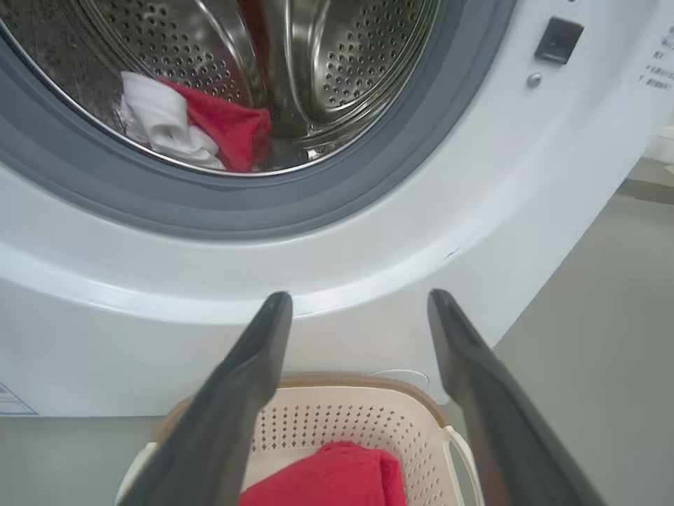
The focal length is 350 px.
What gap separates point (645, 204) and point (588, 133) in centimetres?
129.2

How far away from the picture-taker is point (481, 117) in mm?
210

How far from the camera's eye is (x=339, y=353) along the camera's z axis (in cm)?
35.9

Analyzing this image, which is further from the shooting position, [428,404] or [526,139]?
[428,404]

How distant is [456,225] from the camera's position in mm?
264

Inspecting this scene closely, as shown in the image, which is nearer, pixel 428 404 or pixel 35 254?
pixel 35 254

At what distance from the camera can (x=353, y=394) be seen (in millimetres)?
390

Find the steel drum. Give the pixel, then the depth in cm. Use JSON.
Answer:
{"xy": [217, 79], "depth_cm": 48.1}

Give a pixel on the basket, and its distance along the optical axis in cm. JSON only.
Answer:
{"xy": [345, 419], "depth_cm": 41.4}

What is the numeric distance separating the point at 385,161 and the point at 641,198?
139.4 centimetres

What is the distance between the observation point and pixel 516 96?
20.1 centimetres

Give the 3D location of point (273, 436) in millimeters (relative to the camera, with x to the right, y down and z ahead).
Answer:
(-76, 221, 416)

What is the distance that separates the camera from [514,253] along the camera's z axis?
275 millimetres

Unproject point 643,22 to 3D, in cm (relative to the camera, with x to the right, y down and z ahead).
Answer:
(16.4, -12.5, 16.1)

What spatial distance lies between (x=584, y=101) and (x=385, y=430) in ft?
1.30

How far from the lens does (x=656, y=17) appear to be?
0.516 feet

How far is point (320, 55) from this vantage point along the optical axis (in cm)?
45.3

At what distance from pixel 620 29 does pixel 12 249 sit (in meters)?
0.41

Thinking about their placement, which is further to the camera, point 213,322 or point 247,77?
point 247,77
